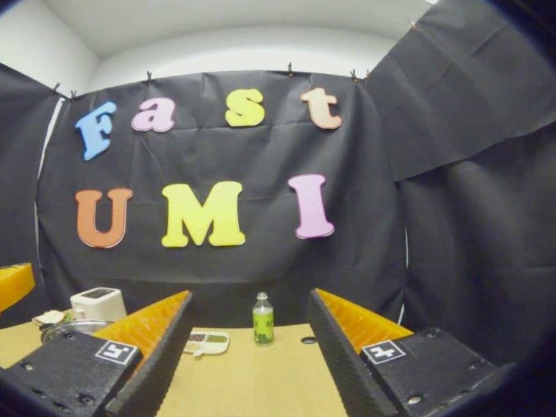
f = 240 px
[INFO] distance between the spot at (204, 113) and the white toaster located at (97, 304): 103.7 cm.
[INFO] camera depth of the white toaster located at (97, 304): 49.6 cm.
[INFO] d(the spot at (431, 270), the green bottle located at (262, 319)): 67.0 cm.
